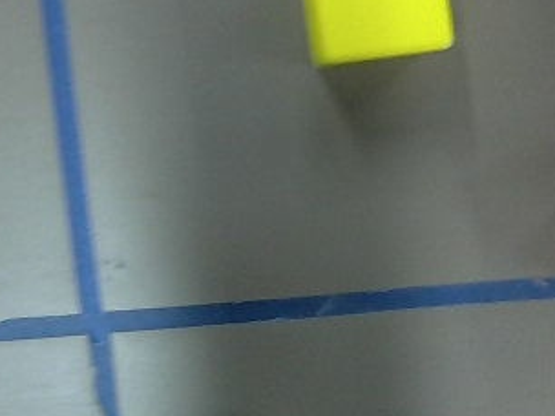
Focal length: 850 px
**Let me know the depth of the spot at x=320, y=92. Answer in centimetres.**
41 centimetres, roughly.

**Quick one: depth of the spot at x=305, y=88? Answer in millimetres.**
Its depth is about 413 millimetres.

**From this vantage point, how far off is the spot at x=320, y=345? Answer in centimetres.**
Around 43 centimetres.

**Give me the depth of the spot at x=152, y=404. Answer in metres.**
It's about 0.44 metres away.

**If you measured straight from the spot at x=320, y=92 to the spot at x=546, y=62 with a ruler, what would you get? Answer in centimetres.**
Estimated: 11 centimetres.

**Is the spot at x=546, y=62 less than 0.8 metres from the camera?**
Yes

